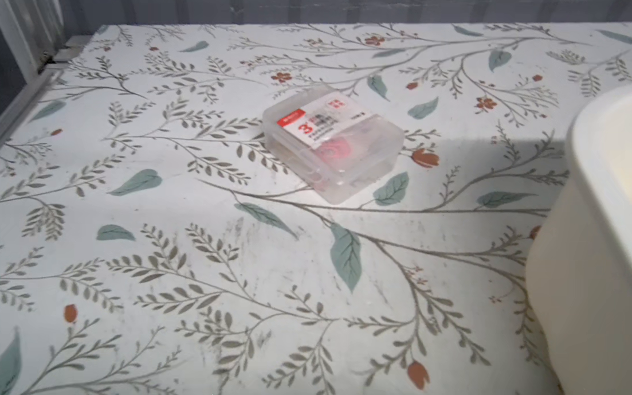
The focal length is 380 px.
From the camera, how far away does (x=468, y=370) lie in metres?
0.160

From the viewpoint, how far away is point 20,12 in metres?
0.360

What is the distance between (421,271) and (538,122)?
0.146m

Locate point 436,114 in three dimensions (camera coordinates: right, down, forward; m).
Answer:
(0.075, -0.048, 0.285)

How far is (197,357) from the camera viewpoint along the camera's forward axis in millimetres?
149

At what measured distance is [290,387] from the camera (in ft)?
0.478

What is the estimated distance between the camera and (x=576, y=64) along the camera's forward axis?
337 millimetres

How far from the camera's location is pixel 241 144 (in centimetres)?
25.0

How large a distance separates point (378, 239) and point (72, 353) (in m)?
0.153

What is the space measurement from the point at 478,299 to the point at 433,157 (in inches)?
3.66

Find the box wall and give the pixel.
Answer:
(582,245)

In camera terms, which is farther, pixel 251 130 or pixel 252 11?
pixel 252 11

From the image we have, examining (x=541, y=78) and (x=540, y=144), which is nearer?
(x=540, y=144)

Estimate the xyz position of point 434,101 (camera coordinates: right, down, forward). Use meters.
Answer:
(0.076, -0.058, 0.295)

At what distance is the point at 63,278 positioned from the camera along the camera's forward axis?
0.550 feet

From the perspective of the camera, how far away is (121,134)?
0.822 ft

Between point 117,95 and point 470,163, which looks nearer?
point 470,163

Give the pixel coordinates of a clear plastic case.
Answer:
[332, 141]

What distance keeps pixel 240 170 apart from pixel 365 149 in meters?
0.073
